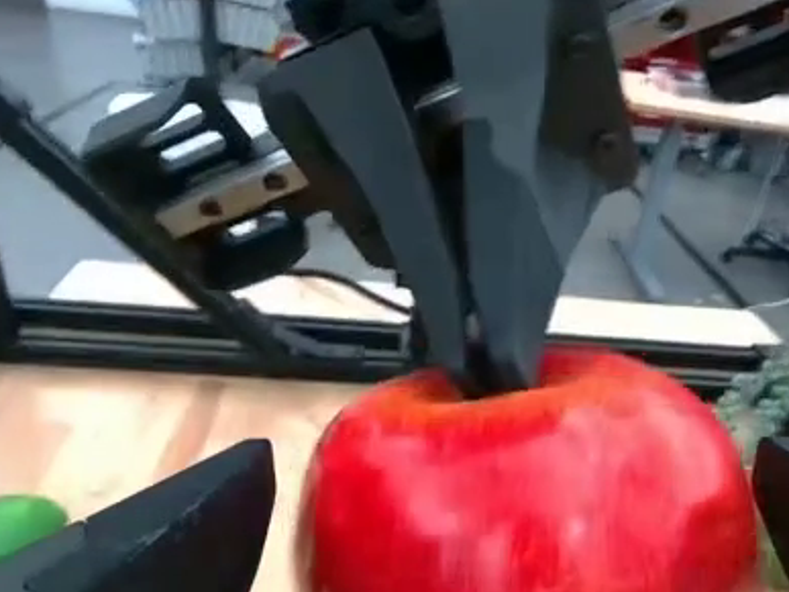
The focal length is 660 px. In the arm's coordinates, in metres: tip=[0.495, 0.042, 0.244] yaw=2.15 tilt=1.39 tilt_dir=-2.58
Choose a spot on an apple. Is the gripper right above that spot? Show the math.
Apple: pixel (529, 531)
Going straight down, the gripper lands at: (513, 461)
Gap right in the image ~ -0.001 m
Gap up in the image ~ -0.026 m
Image right, in the arm's axes = (cos(yaw), sin(yaw)) = (cos(2.15), sin(2.15)) = (-0.547, 0.837)
Image up, in the arm's axes = (-sin(yaw), cos(yaw)) = (-0.837, -0.547)
Move = gap right * image right + gap up * image up = -0.001 * (-0.547, 0.837) + (-0.026) * (-0.837, -0.547) = (0.022, 0.013) m
Goal = tip + move = (0.495, 0.042) + (0.022, 0.013) = (0.517, 0.055) m
Distance to move = sqrt(0.022**2 + 0.013**2) = 0.026 m
Lined up (within 0.02 m)? 0.026 >= 0.02, so no
